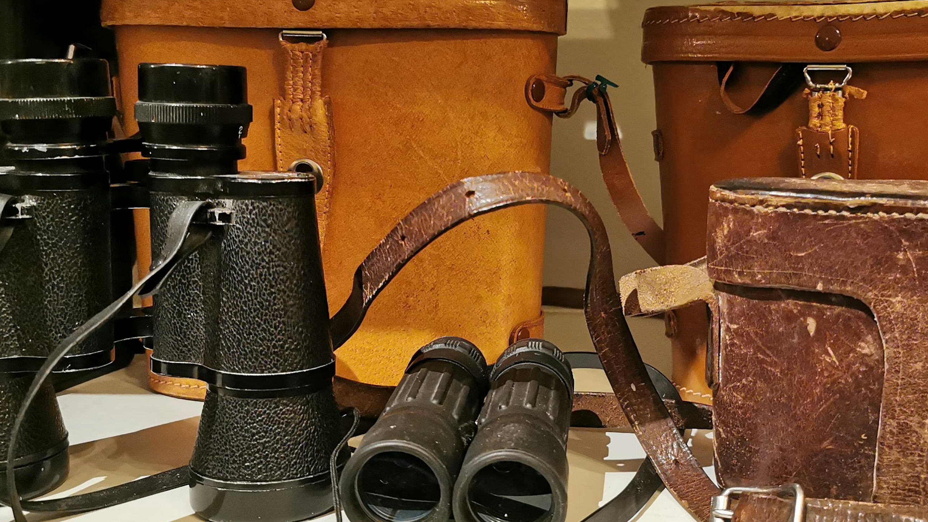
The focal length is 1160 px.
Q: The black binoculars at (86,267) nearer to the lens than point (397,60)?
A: Yep
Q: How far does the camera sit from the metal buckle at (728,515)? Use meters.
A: 0.377 m
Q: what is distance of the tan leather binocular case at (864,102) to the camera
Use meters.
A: 0.482 m
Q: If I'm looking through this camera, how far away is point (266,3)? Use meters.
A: 0.498 m
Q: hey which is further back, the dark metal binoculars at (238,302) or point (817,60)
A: Point (817,60)
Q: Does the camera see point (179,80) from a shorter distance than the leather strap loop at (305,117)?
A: Yep
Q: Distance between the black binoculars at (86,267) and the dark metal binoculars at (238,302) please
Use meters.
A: 0.070 m
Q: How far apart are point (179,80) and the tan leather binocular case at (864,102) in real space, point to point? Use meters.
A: 0.271 m
